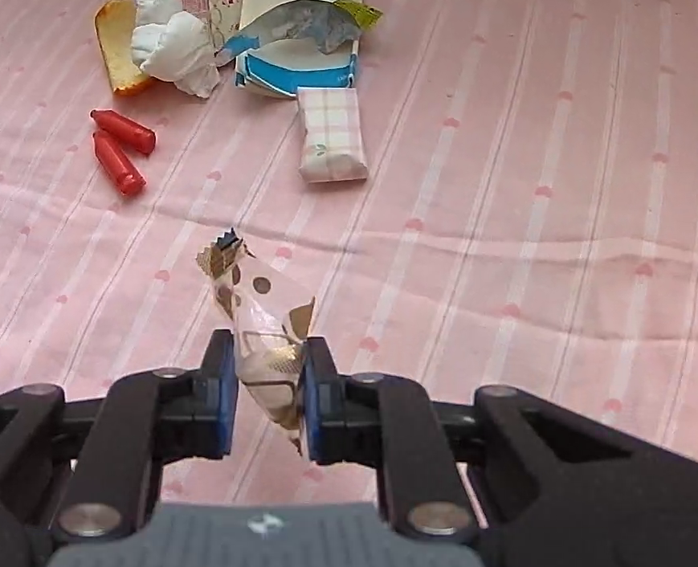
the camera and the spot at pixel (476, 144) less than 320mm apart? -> Yes
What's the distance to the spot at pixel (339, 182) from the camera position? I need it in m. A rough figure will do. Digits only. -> 0.23
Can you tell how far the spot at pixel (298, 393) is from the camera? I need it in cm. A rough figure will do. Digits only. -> 13
